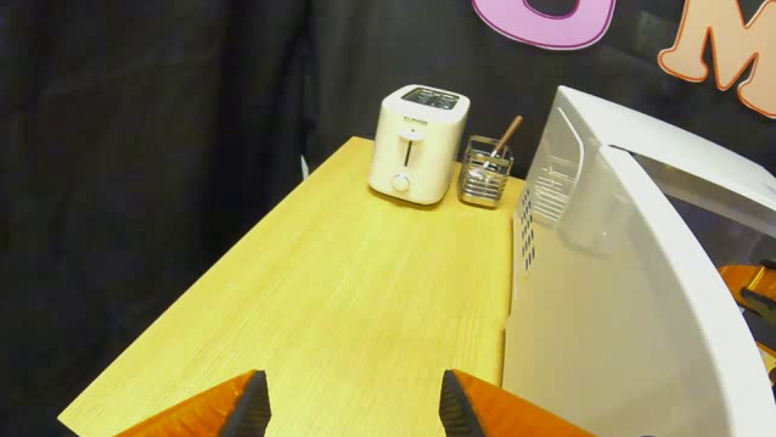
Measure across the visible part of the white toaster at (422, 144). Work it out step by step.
Real span: about 12.4 cm
Opposite edges: (375, 133), (457, 153)
Span in pixels = sqrt((457 - 375)^2 + (153 - 133)^2) = 84 px
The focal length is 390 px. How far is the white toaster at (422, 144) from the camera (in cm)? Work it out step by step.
Distance = focal length * real span / span in pixels = 390 * 12.4 / 84 = 57.6 cm
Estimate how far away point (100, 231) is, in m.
0.42
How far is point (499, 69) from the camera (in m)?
0.68
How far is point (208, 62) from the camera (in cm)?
49.6
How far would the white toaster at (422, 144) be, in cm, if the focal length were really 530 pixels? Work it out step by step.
Distance = focal length * real span / span in pixels = 530 * 12.4 / 84 = 78.2 cm
